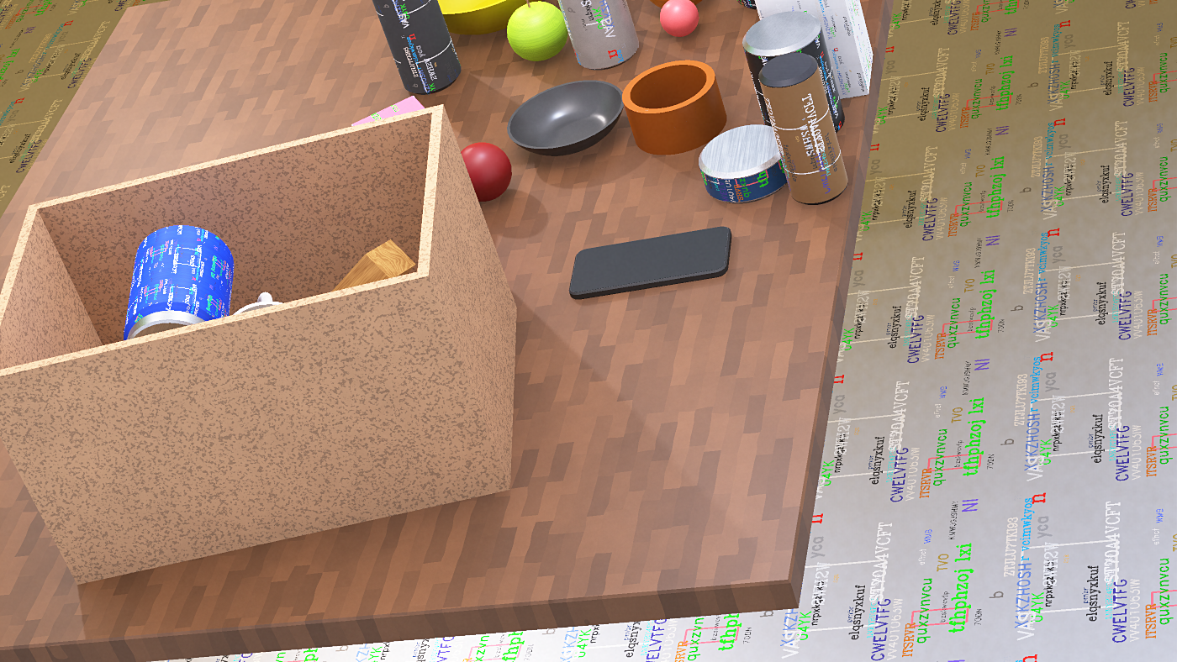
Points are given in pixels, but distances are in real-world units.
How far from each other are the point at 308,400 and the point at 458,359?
127 millimetres

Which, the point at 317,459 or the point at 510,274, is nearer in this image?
the point at 317,459

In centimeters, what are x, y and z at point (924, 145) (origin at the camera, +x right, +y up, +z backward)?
(50.1, 27.6, -384.1)

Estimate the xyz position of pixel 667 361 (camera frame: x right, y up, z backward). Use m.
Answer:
(0.068, -0.026, -2.190)

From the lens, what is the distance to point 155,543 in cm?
214.0

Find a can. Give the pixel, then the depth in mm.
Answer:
[742, 165], 2340 mm

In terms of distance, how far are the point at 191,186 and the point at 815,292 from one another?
0.548 m

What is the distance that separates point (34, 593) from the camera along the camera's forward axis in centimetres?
217.3

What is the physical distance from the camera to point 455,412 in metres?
2.061

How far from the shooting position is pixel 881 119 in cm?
393.1

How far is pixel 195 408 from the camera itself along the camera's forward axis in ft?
6.755

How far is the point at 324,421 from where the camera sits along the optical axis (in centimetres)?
206.7

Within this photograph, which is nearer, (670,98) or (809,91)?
(809,91)

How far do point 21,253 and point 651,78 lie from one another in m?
0.648

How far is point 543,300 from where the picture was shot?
231.7cm

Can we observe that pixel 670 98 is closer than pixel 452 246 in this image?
No

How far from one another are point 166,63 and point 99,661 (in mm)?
986

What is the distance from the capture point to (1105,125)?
3.752 meters
